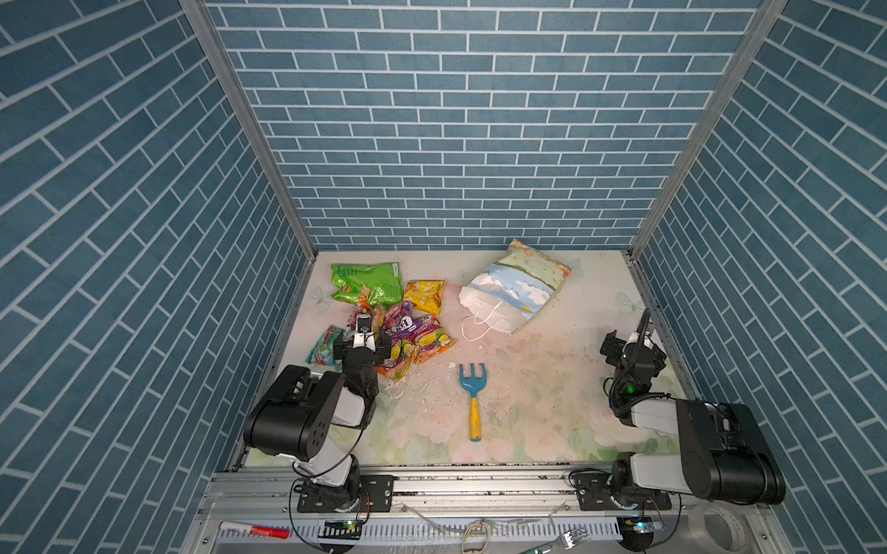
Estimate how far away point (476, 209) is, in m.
1.151
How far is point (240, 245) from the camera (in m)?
0.881
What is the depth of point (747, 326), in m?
0.788
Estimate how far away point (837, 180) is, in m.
0.608
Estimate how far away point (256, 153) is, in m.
0.960
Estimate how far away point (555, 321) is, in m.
1.072
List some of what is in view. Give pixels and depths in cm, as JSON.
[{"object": "beige cord loop", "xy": [479, 551], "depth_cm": 66.8}, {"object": "white slotted cable duct", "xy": [417, 529], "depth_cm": 71.4}, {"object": "clear tape roll", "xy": [739, 542], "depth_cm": 68.2}, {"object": "red handled tool", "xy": [263, 532], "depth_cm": 70.1}, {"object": "metal fork", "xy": [573, 538], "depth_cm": 68.9}, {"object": "blue yellow toy rake", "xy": [474, 384], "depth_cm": 89.6}]
